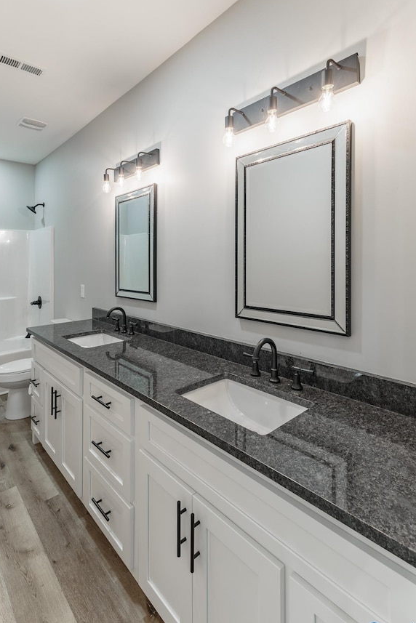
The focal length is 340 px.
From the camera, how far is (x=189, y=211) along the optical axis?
73.6 inches

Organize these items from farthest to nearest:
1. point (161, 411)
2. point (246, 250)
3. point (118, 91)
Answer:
point (118, 91)
point (246, 250)
point (161, 411)

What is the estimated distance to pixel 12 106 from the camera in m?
2.49

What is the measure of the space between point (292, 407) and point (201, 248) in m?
0.98

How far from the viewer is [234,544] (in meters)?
0.91

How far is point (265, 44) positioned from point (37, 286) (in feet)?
11.3

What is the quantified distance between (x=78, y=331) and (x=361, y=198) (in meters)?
1.94

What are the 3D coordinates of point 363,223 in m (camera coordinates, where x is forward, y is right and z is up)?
(1.18, 0.54, 0.31)

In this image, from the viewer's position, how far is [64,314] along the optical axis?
136 inches

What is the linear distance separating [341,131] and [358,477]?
1.11 meters

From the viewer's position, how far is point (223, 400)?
1402mm

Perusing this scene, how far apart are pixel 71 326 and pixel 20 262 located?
2.02 meters

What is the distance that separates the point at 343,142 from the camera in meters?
1.19

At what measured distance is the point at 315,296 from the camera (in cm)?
132

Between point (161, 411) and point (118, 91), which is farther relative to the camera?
point (118, 91)

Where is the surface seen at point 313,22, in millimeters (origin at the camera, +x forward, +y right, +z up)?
(1257, 404, 1116)

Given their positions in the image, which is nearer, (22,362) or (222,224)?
(222,224)

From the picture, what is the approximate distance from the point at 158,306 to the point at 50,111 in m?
1.88

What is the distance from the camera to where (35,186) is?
3.99 metres

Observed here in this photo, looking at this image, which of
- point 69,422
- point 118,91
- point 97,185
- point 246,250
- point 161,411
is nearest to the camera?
point 161,411

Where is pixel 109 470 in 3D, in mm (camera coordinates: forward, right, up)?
(1516, -441, -707)

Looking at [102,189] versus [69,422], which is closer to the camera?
[69,422]

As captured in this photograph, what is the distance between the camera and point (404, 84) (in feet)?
3.46
